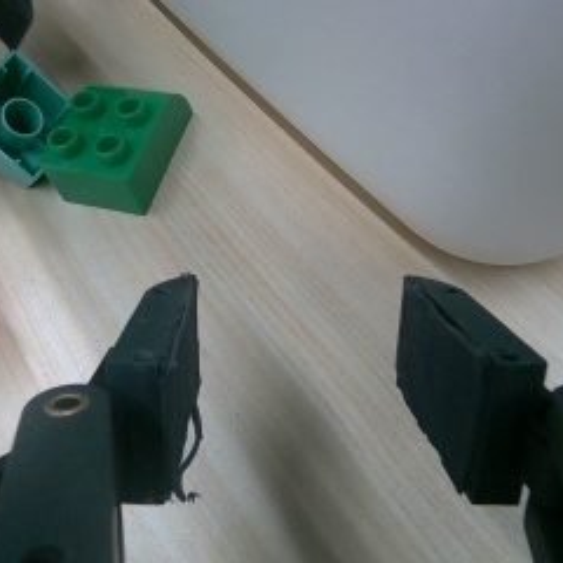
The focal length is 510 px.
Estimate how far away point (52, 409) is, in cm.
6.5
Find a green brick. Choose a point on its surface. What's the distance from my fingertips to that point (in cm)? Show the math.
Where the fingertips would meet: at (294, 320), depth ≈ 11.2 cm
Green brick: at (116, 137), depth ≈ 15.4 cm
Ahead = object depth - fingertip depth = 15.4 - 11.2 = 4.2 cm
Right of the fingertips ≈ -5.1 cm
Down from the fingertips ≈ -5.2 cm
Straight-line distance = √(ahead² + right² + down²) = √(4.2² + (-5.1)² + (-5.2)²) = 8.4 cm
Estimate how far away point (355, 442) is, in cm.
12.7
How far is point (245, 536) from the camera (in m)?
0.120
